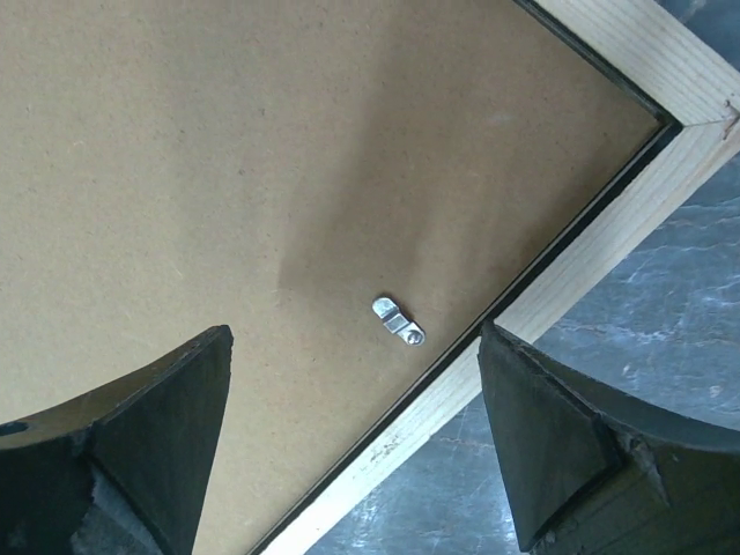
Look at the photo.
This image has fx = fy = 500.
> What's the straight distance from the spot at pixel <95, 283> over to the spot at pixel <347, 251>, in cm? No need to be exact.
10 centimetres
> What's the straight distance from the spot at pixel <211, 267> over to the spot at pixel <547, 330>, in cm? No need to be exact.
12 centimetres
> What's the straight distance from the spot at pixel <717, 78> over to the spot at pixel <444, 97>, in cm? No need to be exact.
7 centimetres
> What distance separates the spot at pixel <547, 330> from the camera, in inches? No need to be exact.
7 inches
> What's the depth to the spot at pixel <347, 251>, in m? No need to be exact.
0.17 metres
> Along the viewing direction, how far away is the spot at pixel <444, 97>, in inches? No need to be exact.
6 inches
